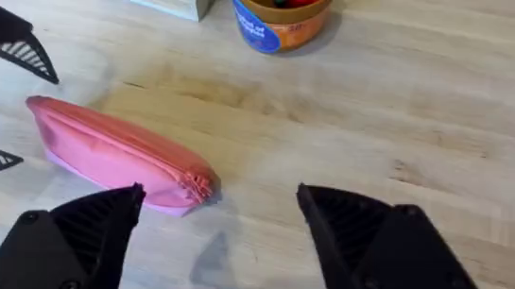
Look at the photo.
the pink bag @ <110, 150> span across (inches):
3.2
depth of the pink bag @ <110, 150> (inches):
14.2
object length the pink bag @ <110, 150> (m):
0.212
